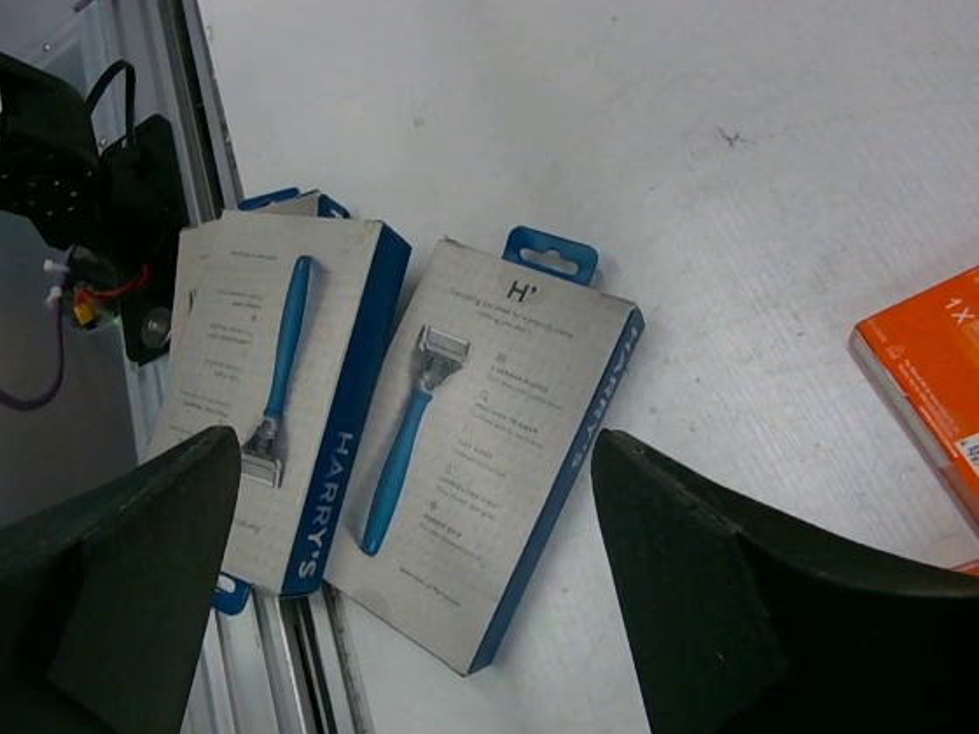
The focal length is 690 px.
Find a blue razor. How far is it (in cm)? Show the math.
Pixel: (444, 352)
Opposite edges: (374, 555), (447, 334)
Apparent span = √((447 − 374)² + (555 − 334)²) = 233 px
Actual span ≈ 11.6 cm
Distance = focal length × actual span / apparent span = 690 × 11.6 / 233 = 34.4 cm
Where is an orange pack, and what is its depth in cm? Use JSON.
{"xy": [918, 348], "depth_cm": 27.4}
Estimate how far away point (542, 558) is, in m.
0.339
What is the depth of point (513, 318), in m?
0.340
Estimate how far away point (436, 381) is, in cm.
34.9
